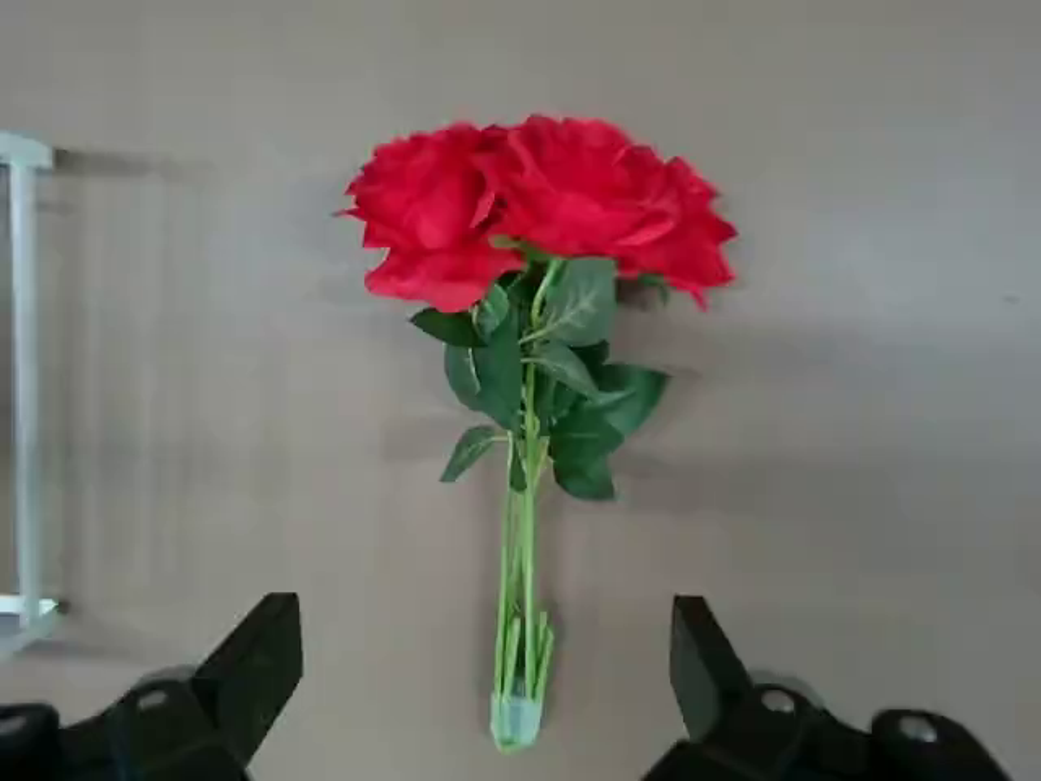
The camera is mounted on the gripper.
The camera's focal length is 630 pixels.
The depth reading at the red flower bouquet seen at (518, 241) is 12 inches.
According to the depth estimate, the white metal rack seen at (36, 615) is 16 inches from the camera.
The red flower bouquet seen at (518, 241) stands 4 inches high.
